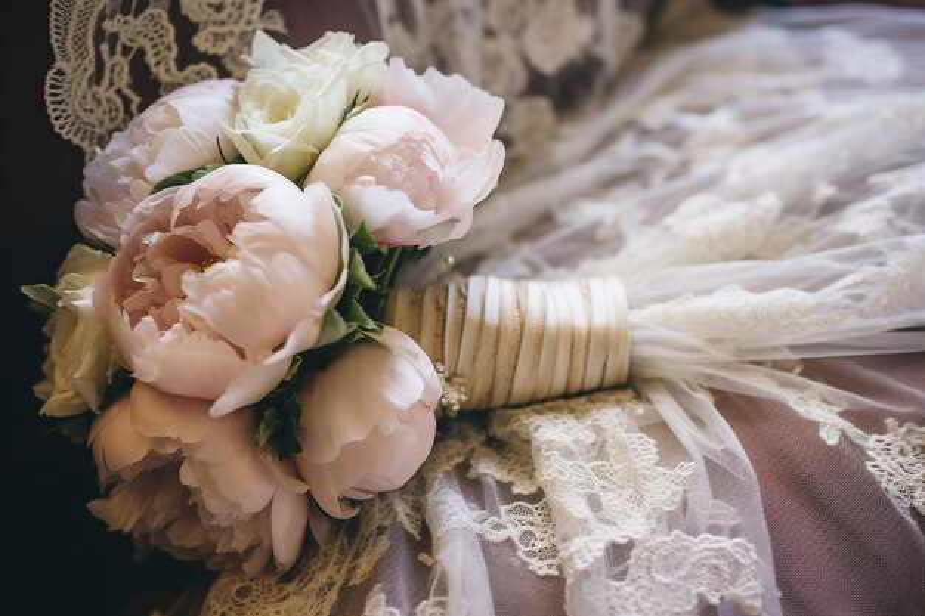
<question>Distance of the wrapped ribbon coil at (519, 336) from the lens in mm? Format: JSON</question>
<answer>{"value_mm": 504}</answer>
<question>What gripper opening do I need for the wrapped ribbon coil at (519, 336) in mm? Format: JSON</question>
<answer>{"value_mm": 55}</answer>
<question>Please report the distance between the lens and the pink peony flower at (223, 284). Measure in mm. Format: JSON</question>
<answer>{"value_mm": 412}</answer>
<question>In the real world, how wide is the pink peony flower at (223, 284) in mm? Format: JSON</question>
<answer>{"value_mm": 100}</answer>
<question>Give me the longest visible dimension of the white rose at (76, 339). Measure in mm. Format: JSON</question>
<answer>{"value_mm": 70}</answer>
<question>So how long's the wrapped ribbon coil at (519, 336) in mm? Format: JSON</question>
<answer>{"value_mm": 111}</answer>
